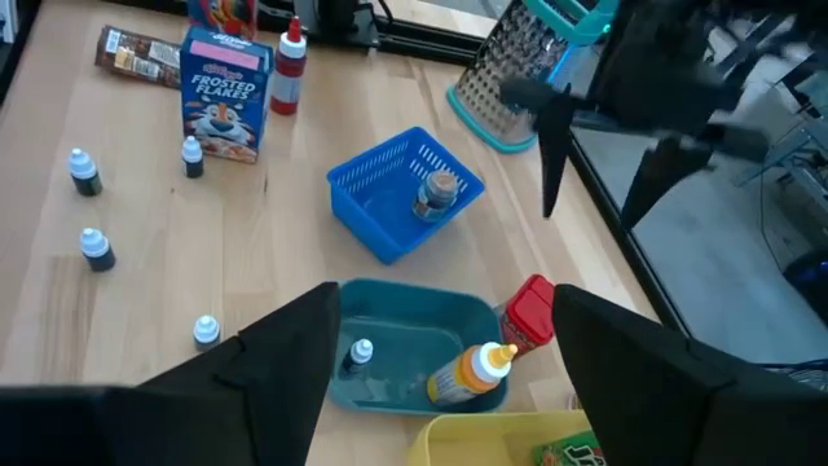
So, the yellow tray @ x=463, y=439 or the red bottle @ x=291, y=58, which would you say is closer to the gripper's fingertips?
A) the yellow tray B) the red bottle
A)

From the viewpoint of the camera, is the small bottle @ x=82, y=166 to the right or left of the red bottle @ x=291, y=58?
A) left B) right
A)

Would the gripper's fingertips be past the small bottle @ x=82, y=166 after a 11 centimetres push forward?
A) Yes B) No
B)

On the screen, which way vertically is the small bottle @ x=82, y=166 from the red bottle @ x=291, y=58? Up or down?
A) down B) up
A)

